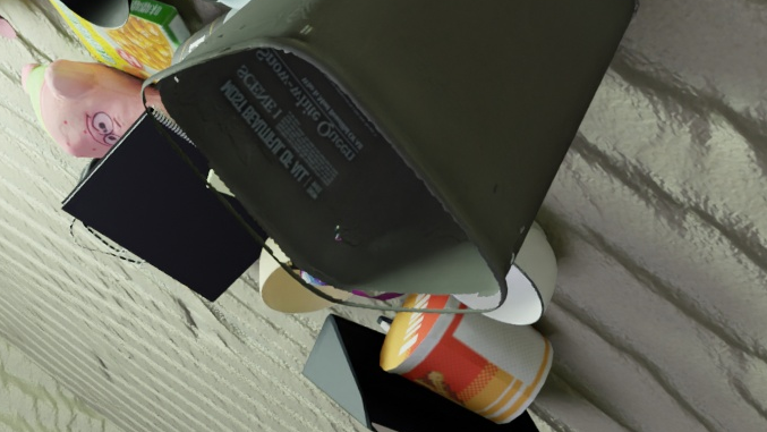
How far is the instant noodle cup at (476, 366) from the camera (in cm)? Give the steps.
Edges: (392, 318), (541, 389)
Physical size ≈ 15.7 cm
Size in pixels = sqrt((541 - 392)^2 + (389 - 318)^2) = 165 px
Focal length ≈ 1040 px
Distance = focal length * physical size / size in pixels = 1040 * 15.7 / 165 = 99.0 cm
